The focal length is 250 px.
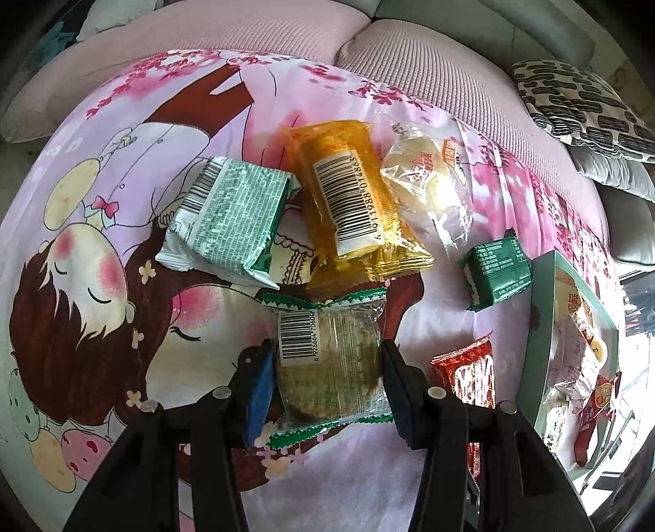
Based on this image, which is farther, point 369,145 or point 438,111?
point 438,111

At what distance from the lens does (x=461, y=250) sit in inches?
6.51

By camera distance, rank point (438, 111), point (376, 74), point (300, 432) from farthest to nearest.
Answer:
point (376, 74) → point (438, 111) → point (300, 432)

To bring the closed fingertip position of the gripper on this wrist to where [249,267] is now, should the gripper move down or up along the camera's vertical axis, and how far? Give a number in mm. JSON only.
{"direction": "up", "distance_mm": 42}

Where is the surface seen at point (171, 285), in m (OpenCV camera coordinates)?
(-0.087, 0.002, 0.123)

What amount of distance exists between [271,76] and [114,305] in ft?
0.75

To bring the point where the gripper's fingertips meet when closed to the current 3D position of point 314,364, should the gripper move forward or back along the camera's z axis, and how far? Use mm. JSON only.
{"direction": "back", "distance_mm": 25}

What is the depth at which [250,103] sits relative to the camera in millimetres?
156

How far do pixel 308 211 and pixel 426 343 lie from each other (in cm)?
10.5

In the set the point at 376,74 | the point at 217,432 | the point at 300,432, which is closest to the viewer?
the point at 217,432

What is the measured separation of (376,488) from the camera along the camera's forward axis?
0.11 meters

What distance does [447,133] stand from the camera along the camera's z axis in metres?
0.20

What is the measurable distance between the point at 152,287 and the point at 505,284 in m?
0.22

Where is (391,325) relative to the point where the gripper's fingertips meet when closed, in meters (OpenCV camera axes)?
(0.038, -0.009, 0.011)

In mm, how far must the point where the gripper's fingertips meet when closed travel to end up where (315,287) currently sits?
33

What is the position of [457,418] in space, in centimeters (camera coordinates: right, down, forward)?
(4.0, 4.2, 6.1)

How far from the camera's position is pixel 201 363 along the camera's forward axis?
117mm

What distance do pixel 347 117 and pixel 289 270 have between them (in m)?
0.14

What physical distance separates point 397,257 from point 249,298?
8.2 cm

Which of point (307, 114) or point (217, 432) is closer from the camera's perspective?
point (217, 432)

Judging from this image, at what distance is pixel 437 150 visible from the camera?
126mm

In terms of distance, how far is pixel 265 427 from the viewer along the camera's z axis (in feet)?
0.38

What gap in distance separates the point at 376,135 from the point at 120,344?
235 mm

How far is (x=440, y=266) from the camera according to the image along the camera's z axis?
0.16 meters

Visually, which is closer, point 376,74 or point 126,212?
point 126,212

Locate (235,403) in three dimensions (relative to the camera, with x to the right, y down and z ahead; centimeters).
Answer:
(-3.0, 4.1, 7.3)

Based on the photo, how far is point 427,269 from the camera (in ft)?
0.51
